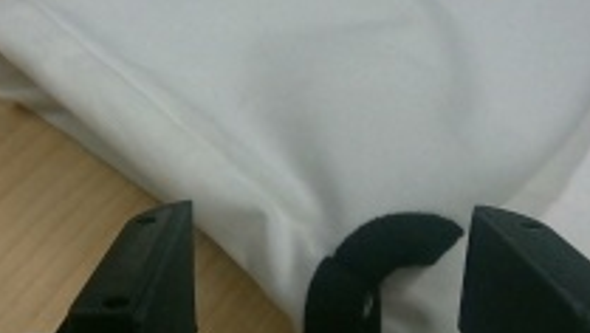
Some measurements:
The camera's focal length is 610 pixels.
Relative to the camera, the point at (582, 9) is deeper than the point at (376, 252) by 0.095 metres.
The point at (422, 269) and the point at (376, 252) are 0.014 metres apart.
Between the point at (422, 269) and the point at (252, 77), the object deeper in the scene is the point at (252, 77).
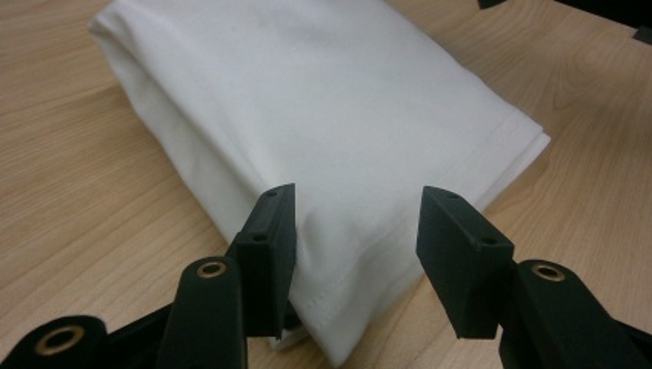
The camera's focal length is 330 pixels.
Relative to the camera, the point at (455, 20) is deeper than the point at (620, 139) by 0.101 metres.
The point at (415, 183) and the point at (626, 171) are 0.144 metres apart.
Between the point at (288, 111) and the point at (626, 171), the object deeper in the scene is the point at (626, 171).
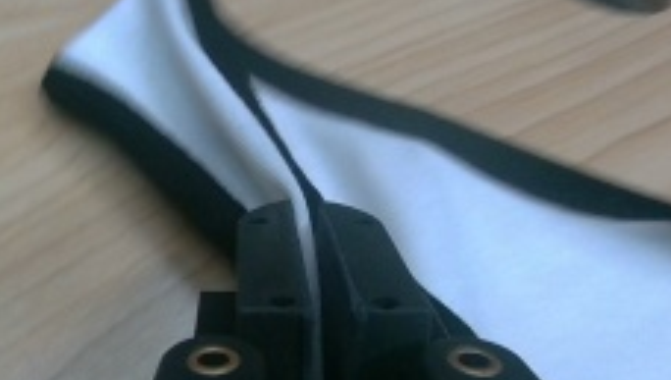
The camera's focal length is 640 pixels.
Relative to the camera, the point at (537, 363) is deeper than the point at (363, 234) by 0.031 metres.
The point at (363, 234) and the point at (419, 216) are 0.038 metres apart.
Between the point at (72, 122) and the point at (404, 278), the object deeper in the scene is the point at (72, 122).
